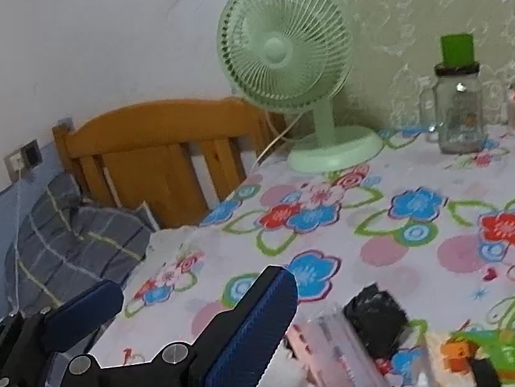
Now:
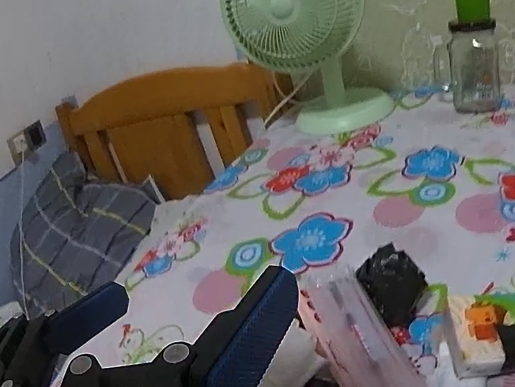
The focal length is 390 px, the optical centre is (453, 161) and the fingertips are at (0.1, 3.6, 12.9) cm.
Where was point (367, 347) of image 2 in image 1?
[352, 377]
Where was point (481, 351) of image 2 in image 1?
[455, 383]
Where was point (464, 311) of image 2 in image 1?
[440, 346]
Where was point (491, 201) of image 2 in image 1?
[471, 241]
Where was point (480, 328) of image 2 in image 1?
[453, 362]
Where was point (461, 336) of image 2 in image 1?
[437, 368]
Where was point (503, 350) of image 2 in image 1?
[474, 381]
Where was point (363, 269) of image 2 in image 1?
[349, 306]
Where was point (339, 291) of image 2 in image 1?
[327, 326]
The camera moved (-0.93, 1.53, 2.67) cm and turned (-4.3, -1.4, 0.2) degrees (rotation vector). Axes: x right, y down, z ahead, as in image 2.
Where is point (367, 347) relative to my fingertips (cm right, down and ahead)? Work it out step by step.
Same point in image 1: (352, 377)
Lens distortion: too large to triangulate
Depth by eye: about 20.6 cm
Right of the camera: about -5.1 cm
Down from the camera: about 10.9 cm
Offset = (right, down, depth) - fingertips = (-5.1, 10.9, 20.6) - (0.1, 3.6, 12.9) = (-5.2, 7.3, 7.7) cm
Between the fingers? no
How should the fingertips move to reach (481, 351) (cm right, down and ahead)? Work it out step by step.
Same point in image 1: (455, 383)
Lens distortion: too large to triangulate
Depth by eye: about 20.0 cm
Right of the camera: about 1.6 cm
Down from the camera: about 10.7 cm
Offset = (right, down, depth) - fingertips = (1.6, 10.7, 20.0) - (0.1, 3.6, 12.9) = (1.5, 7.1, 7.1) cm
Between the fingers? no
